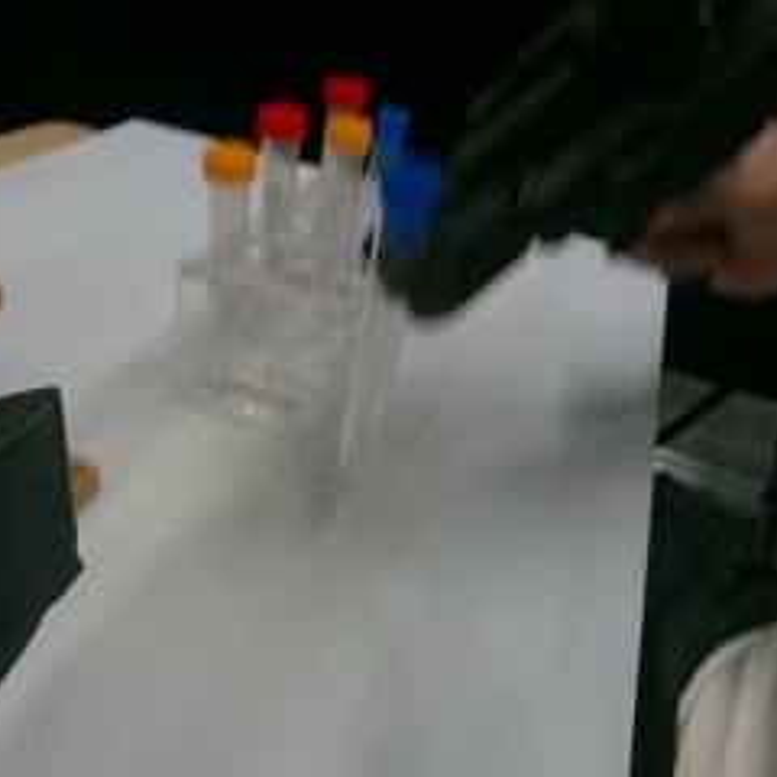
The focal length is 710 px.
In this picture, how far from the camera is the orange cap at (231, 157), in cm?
approx. 27.3 centimeters
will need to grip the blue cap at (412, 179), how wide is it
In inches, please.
approx. 0.5 inches
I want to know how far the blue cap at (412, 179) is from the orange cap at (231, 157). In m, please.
approx. 0.113 meters
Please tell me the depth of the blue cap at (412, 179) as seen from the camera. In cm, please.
approx. 18.6 centimeters
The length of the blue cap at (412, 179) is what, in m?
approx. 0.025 meters
